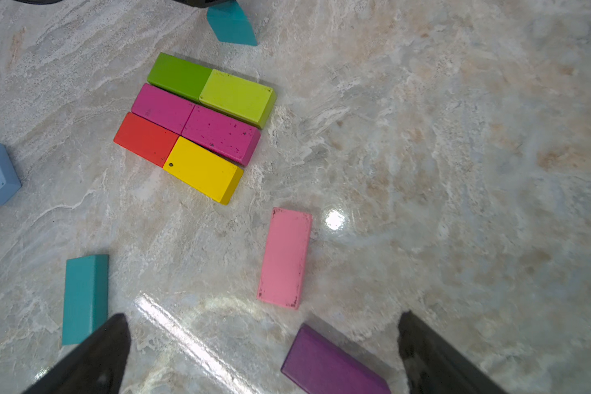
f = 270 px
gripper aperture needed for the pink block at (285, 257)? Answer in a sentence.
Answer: For the pink block at (285, 257), the width is 2.9 centimeters.
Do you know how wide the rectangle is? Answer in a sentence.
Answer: The rectangle measures 2.9 centimeters across.
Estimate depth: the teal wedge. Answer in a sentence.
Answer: The estimated depth of the teal wedge from the camera is 24.2 centimeters.
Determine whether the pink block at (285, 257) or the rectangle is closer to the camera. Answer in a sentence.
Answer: Between the pink block at (285, 257) and the rectangle, the lens is nearest to the pink block.
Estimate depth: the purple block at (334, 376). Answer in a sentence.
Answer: The purple block at (334, 376) is at a depth of 16.7 centimeters.
